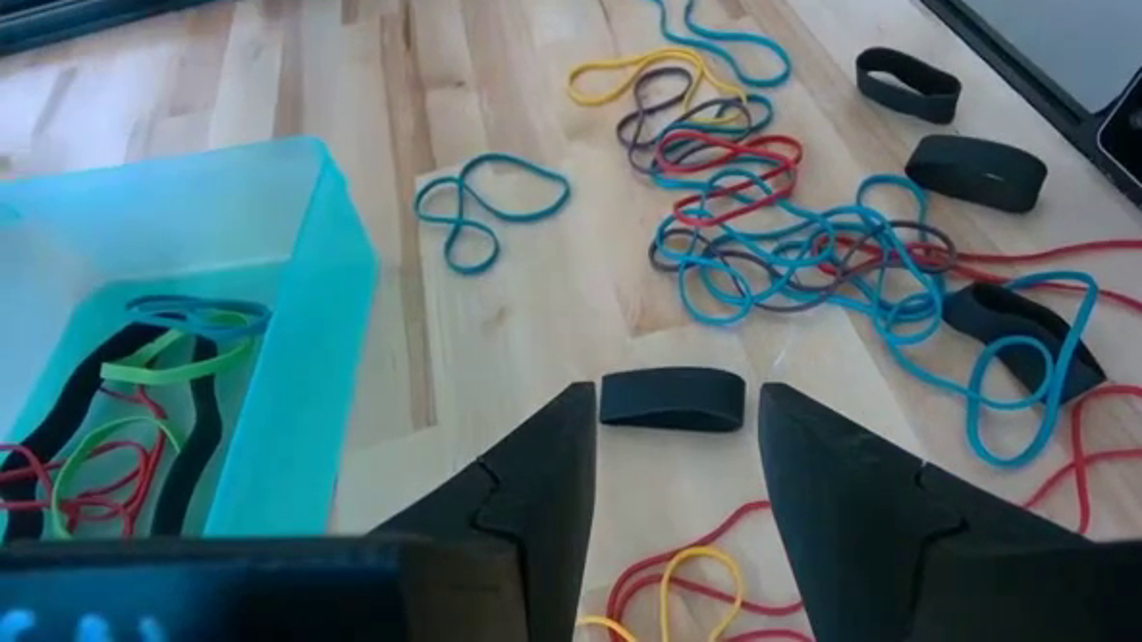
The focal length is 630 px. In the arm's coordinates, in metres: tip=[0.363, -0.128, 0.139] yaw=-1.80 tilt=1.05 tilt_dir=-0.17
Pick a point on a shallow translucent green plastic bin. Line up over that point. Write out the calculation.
Shallow translucent green plastic bin: at (224, 224)
Spot straight below the gripper: (695, 603)
Error right in the picture ≈ -0.216 m
Error up in the picture ≈ 0.168 m
Picture right, in the arm's axes = (cos(yaw), sin(yaw)) = (cos(-1.80), sin(-1.80)) = (-0.227, -0.974)
Picture up, in the arm's axes = (-sin(yaw), cos(yaw)) = (0.974, -0.227)
Move = error right · picture right + error up · picture up = -0.216 · (-0.227, -0.974) + 0.168 · (0.974, -0.227) = (0.213, 0.172) m
Goal = tip + move = (0.363, -0.128) + (0.213, 0.172) = (0.576, 0.044) m
Length of the move = √(0.213² + 0.172²) = 0.274 m
Already lined up (within 0.02 m)? 0.274 ≥ 0.02, so no
